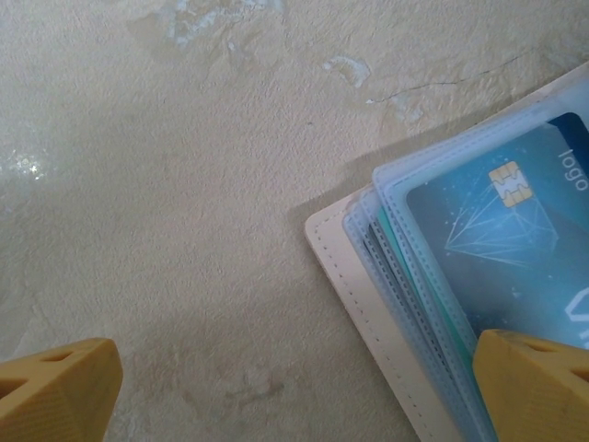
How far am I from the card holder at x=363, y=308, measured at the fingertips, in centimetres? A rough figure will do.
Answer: I estimate 3 cm.
